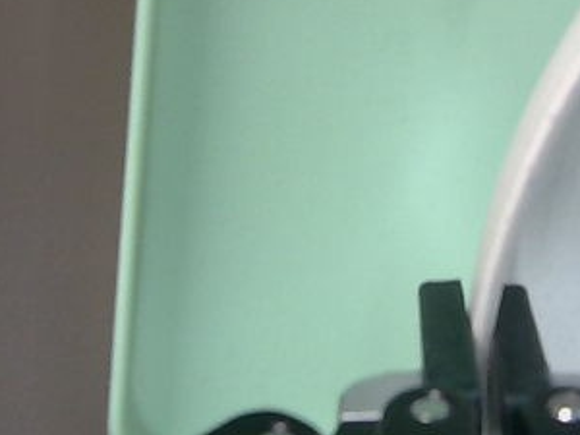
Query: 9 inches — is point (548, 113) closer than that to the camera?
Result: yes
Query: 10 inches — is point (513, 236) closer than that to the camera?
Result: yes
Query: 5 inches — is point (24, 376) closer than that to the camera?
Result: no
